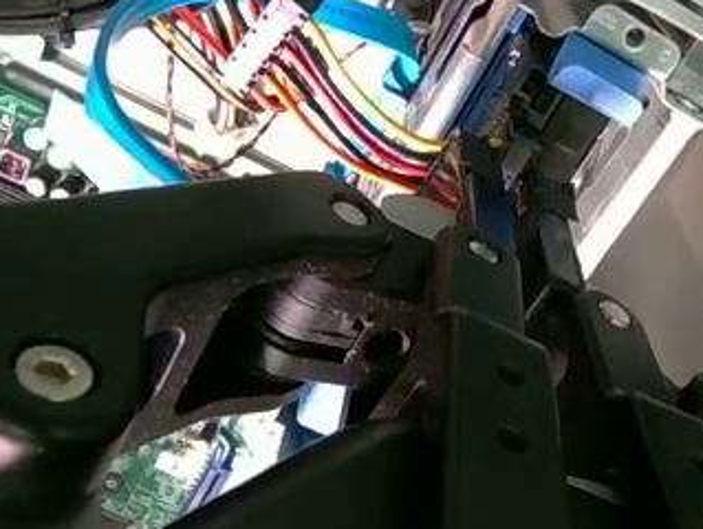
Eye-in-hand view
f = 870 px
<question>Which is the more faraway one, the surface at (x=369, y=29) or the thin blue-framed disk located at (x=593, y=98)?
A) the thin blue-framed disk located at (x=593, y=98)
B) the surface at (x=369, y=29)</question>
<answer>B</answer>
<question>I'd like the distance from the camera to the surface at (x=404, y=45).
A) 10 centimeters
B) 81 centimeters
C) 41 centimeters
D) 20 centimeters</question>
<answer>D</answer>
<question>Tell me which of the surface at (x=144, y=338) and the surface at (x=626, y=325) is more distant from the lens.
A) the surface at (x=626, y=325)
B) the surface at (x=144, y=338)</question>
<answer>A</answer>
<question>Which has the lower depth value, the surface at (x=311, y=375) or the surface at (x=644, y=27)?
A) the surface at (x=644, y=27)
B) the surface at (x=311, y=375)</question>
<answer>B</answer>
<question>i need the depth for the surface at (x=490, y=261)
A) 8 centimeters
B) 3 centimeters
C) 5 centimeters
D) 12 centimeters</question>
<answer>D</answer>
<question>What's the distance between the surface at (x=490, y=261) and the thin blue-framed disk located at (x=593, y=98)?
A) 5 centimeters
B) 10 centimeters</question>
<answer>A</answer>
